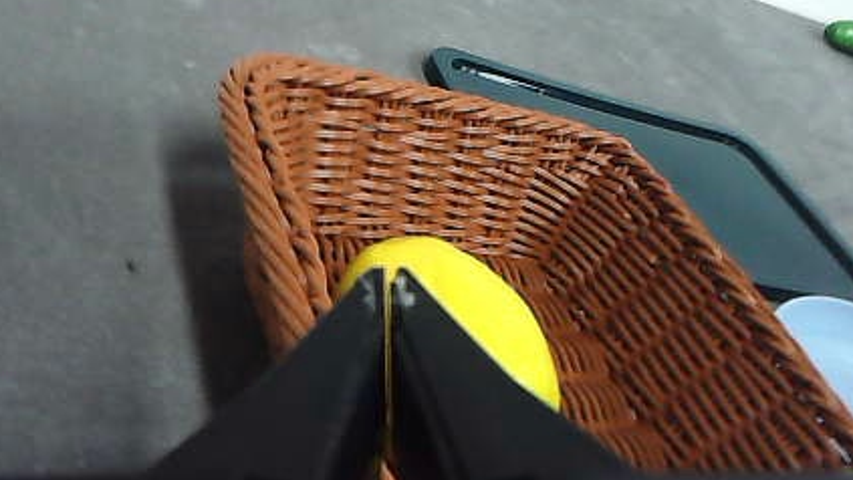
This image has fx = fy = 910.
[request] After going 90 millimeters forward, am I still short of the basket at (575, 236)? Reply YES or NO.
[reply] YES
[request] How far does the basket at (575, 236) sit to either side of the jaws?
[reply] Right by 78 millimeters
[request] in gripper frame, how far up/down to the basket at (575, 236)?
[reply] Down by 111 millimeters
